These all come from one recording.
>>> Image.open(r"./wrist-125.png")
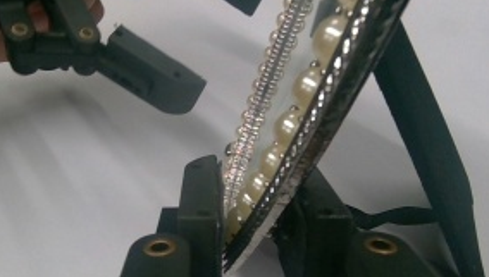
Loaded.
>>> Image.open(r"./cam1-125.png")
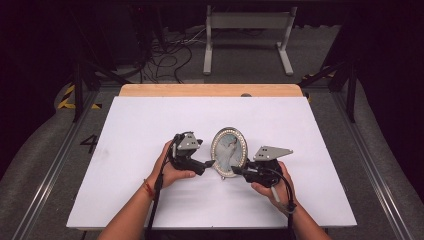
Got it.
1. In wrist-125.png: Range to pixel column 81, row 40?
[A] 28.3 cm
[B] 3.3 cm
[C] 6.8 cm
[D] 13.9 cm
[D]
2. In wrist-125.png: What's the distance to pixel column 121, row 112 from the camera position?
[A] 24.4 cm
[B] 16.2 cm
[A]
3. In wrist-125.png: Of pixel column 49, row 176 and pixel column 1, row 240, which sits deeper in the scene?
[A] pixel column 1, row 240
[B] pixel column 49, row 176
[B]
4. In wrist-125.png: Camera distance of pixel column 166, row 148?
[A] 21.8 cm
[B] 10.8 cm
[A]
